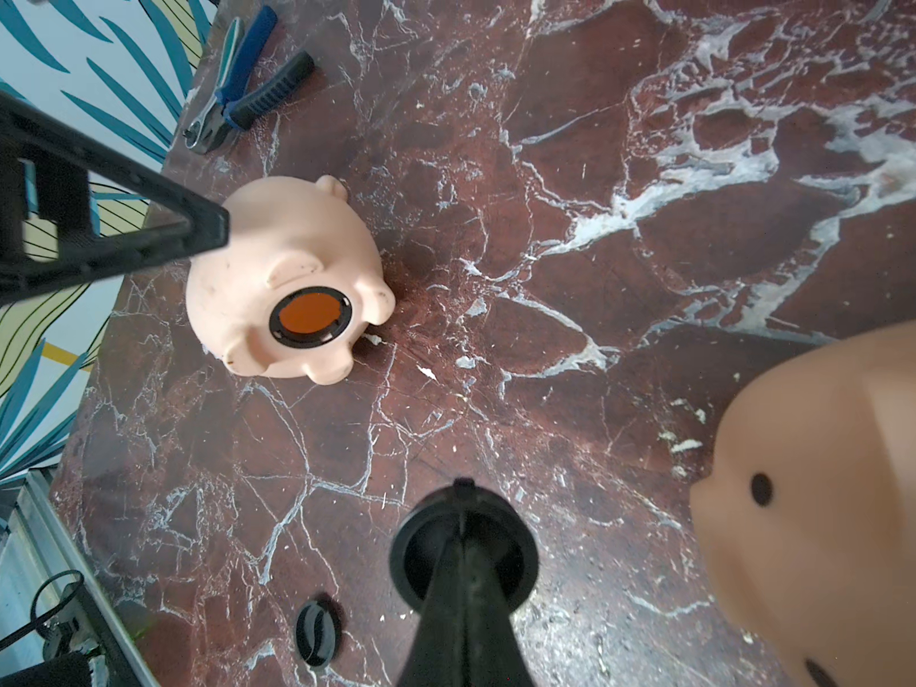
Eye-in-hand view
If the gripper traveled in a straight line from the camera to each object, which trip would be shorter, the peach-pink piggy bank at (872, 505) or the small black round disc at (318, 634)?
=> the peach-pink piggy bank
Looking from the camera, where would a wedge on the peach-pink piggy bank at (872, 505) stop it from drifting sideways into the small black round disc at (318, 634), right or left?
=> left
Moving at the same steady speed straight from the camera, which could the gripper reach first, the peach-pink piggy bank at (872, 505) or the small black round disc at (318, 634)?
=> the peach-pink piggy bank
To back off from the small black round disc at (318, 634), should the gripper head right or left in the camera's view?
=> right
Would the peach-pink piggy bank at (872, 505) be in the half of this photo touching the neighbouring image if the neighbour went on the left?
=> no
